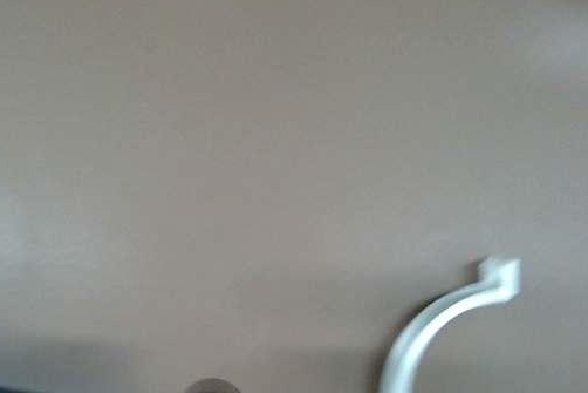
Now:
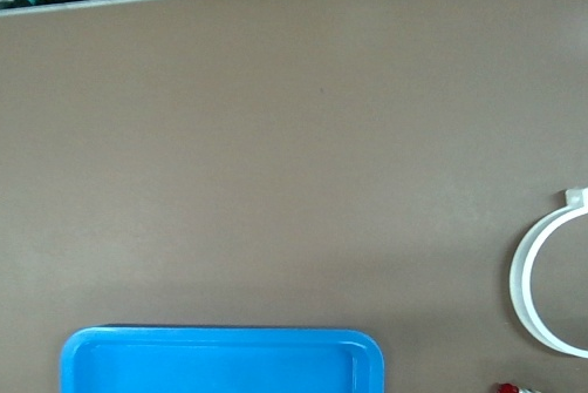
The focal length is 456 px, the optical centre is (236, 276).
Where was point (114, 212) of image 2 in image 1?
out of view
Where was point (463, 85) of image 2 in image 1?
[361, 78]
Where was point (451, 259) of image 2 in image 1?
[302, 334]
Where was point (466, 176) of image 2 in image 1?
[345, 214]
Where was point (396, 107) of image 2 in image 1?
[257, 91]
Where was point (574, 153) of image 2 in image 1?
[503, 208]
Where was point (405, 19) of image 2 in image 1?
out of view
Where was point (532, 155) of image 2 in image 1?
[444, 200]
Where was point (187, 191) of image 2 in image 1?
out of view
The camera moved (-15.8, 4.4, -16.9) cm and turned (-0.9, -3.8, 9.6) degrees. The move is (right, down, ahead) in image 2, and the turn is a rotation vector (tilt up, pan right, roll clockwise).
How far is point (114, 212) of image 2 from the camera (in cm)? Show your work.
Match in image 1: out of view, so can't triangulate
Depth by eye ≈ 49.3 cm
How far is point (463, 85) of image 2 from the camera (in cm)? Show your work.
Match in image 1: (361, 78)
Lens distortion: small
Without the rotation = (361, 78) rotated by (0.9, 3.8, -9.6) degrees = (358, 45)
Disparity in x = 358 - 463 = -105 px
Pixels from centre = 358 - 236 = 122 px
Depth = (focal length * move right - pixels from centre * move ahead) / disparity = (456 * (-15.8) - 122 * (-16.9)) / (-105) = (-7204.8 - (-2061.8)) / (-105) = -5143 / (-105) = 49.0 cm
